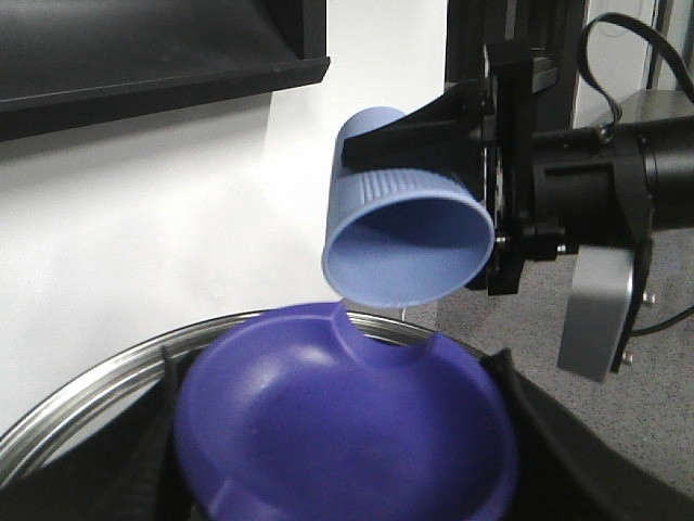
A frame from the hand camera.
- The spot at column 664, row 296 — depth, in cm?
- 71.4 cm
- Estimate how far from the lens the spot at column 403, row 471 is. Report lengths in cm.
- 8.7 cm
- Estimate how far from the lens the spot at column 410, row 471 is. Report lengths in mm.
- 87 mm
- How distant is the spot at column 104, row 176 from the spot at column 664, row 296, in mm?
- 687 mm
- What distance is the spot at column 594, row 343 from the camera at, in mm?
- 234 mm
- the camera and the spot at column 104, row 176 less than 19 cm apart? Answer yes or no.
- No
